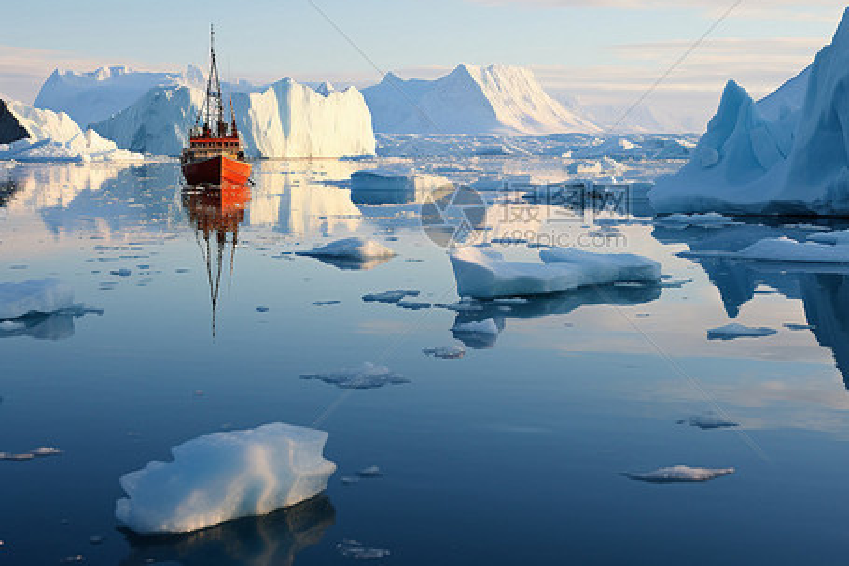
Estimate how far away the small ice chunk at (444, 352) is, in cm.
869.9
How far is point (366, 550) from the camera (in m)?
4.477
